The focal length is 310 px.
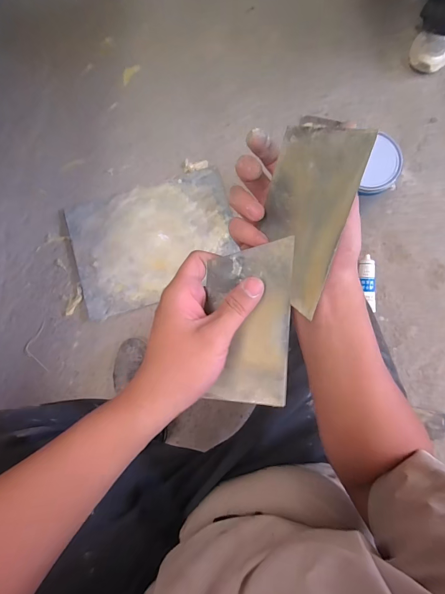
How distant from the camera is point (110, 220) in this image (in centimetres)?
87.6

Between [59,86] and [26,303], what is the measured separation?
640 mm

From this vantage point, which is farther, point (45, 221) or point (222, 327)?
point (45, 221)

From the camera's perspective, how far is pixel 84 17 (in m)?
0.94

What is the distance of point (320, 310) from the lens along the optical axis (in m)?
0.27

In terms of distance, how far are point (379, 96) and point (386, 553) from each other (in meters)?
1.09

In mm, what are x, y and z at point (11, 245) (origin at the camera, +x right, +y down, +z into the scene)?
(-619, -150, 907)

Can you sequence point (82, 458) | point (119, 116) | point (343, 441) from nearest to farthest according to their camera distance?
point (82, 458) < point (343, 441) < point (119, 116)

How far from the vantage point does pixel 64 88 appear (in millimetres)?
908

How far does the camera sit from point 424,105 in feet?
2.96

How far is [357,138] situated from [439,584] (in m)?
0.31

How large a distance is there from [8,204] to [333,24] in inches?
44.23

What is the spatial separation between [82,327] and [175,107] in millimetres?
711

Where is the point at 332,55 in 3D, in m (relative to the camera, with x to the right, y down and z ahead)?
(0.336, -0.733, 0.940)

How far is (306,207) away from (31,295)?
0.87 meters

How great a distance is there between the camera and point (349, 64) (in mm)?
938

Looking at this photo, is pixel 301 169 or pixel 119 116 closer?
pixel 301 169

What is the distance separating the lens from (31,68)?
0.91 m

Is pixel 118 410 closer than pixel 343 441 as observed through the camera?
Yes

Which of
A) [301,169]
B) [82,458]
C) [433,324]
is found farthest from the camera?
[433,324]

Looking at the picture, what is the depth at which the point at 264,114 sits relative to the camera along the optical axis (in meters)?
0.92

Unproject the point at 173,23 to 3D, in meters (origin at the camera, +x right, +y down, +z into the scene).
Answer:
(-0.151, -0.847, 0.957)

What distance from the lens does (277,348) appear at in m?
0.27
